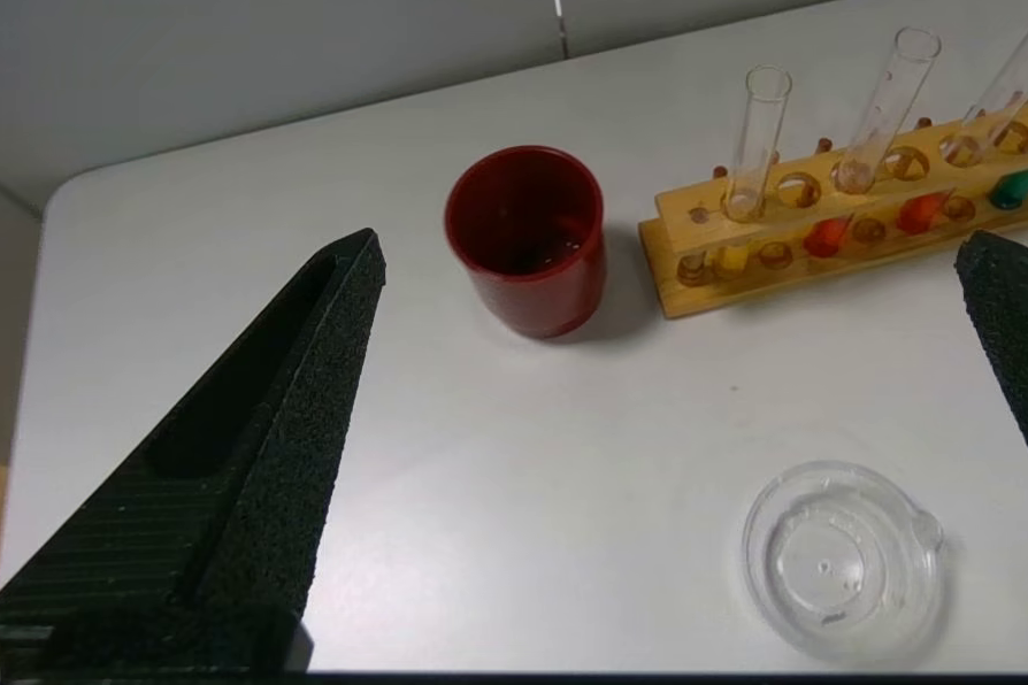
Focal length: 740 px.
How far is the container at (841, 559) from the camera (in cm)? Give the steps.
Physical size ≈ 10.1 cm
Opposite edges: (744, 565), (944, 565)
Apparent size = 944 - 744 = 200 px
Distance = focal length × physical size / apparent size = 740 × 10.1 / 200 = 37.4 cm
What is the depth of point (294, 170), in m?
0.51
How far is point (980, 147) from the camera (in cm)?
37.6
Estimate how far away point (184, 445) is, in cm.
7.9
